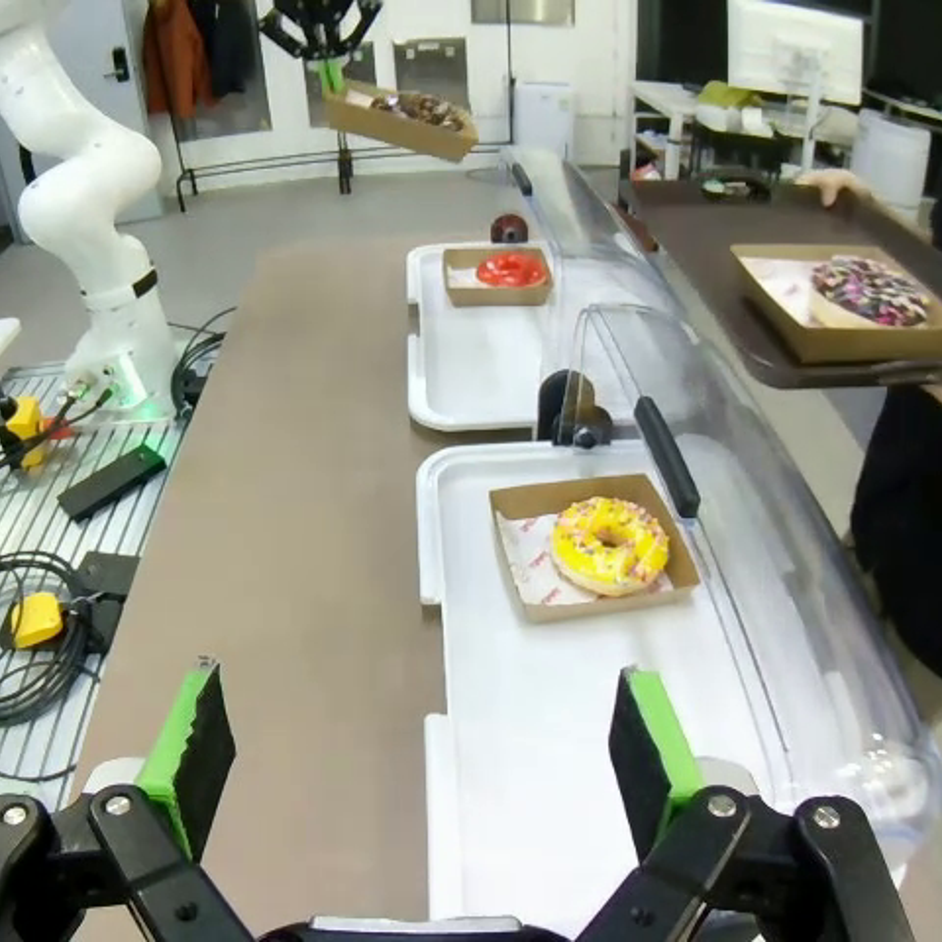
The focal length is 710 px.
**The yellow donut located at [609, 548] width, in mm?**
I'd estimate 92 millimetres.

